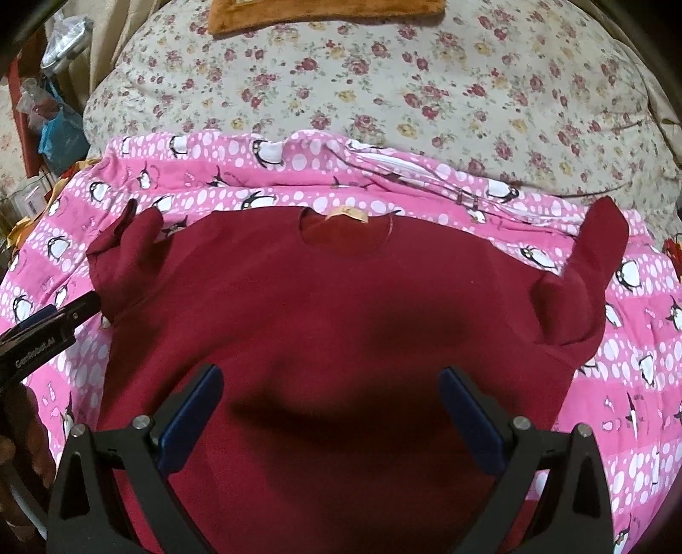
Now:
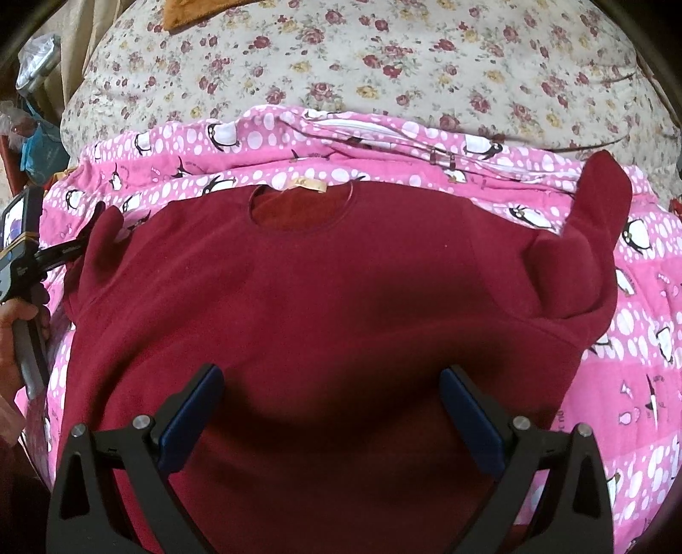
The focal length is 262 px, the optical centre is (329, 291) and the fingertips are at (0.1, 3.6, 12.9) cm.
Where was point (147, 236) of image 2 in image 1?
[192, 243]
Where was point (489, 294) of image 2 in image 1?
[499, 323]
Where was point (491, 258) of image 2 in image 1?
[503, 292]
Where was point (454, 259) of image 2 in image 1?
[473, 292]
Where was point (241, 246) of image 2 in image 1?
[289, 264]
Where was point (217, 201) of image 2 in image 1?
[265, 218]
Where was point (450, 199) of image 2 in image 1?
[473, 239]
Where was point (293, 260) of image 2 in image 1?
[336, 282]
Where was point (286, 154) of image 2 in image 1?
[328, 179]
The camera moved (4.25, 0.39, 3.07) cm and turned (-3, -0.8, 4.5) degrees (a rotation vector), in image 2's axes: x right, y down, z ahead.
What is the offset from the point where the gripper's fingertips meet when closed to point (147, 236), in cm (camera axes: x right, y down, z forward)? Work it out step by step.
Match in image 1: (192, 243)
Lens distortion: too large to triangulate
Depth ~ 22.9 cm
Right of the camera ~ -19.8 cm
Down from the camera ~ -5.9 cm
Offset = (right, down, depth) - fingertips = (-19.8, -5.9, 22.9) - (0.1, 3.6, 12.9) = (-19.9, -9.5, 10.0) cm
If I closed now, would that point be between the fingertips? no
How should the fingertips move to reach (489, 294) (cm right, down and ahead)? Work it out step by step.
Match in image 1: (499, 323)
Lens distortion: too large to triangulate
Depth ~ 14.5 cm
Right of the camera ~ 10.2 cm
Down from the camera ~ 0.2 cm
Offset = (right, down, depth) - fingertips = (10.2, 0.2, 14.5) - (0.1, 3.6, 12.9) = (10.1, -3.4, 1.6) cm
If I closed now, would that point be between the fingertips? no
